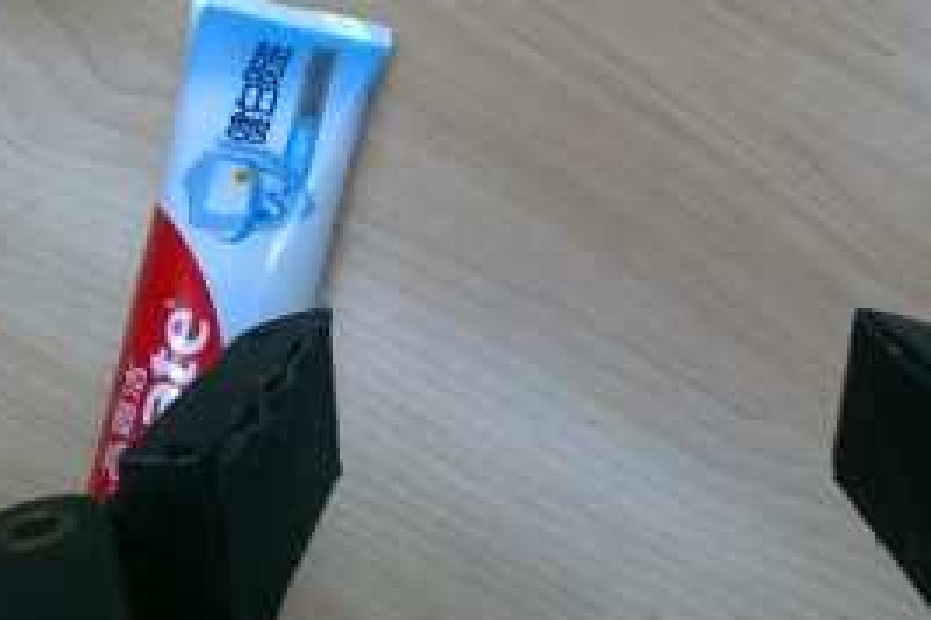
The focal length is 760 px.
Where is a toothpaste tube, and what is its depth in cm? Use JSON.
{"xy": [285, 64], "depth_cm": 21.6}
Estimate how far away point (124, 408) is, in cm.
17.2
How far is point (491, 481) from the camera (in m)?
0.205
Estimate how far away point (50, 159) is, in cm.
21.0
